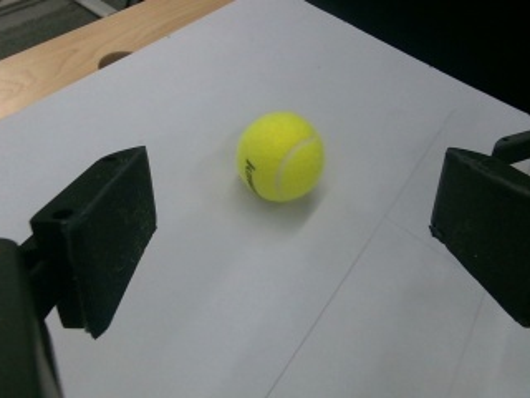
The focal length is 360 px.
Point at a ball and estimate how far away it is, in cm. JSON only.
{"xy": [280, 158], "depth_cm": 24.5}
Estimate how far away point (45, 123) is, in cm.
30.4
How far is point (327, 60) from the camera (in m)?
0.423
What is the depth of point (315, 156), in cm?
25.5
